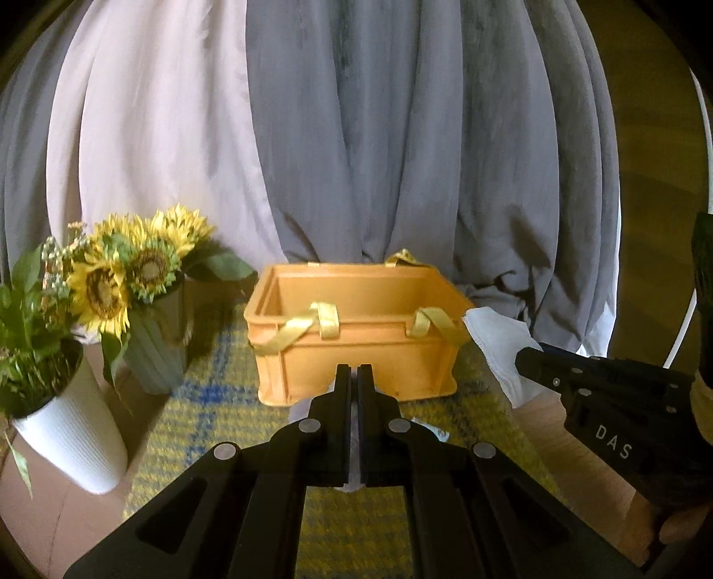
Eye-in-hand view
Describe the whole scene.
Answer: An open orange bin with shiny gold ribbons sits on a yellow and blue checked mat, in front of grey and pale curtains. Sunflowers and a leafy plant stand in pots on the left. Black gripper parts fill the bottom of the view, and on the right a black device marked DAS is near a piece of white cloth or tissue.
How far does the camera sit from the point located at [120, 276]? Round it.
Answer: 19cm.
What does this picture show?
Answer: A robot gripper faces an open container on a checked mat, with flowers and greenery to the left and curtains behind.
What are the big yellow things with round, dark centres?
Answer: Sunflowers
